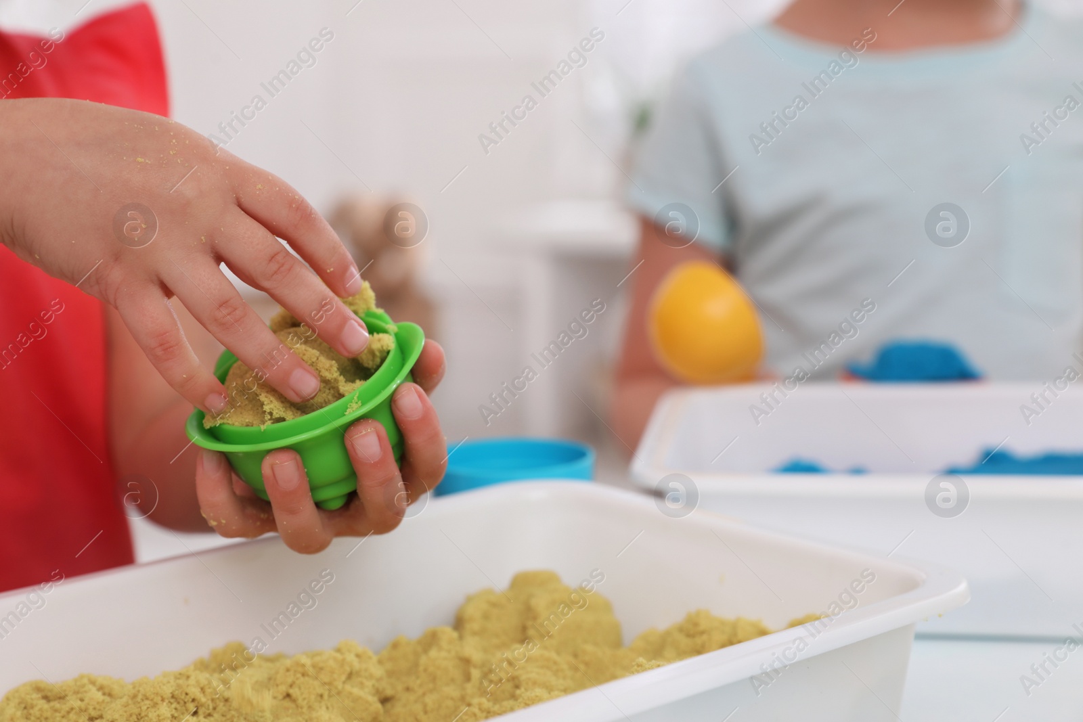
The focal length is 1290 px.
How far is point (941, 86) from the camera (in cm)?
84.1
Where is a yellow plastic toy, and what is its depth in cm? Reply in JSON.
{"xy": [704, 326], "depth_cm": 69.8}
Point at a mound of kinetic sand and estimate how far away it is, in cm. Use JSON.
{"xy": [314, 355], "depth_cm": 44.2}
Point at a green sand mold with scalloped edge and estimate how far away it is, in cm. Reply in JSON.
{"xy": [319, 423], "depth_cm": 42.7}
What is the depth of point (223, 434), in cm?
43.7
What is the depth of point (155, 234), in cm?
39.0
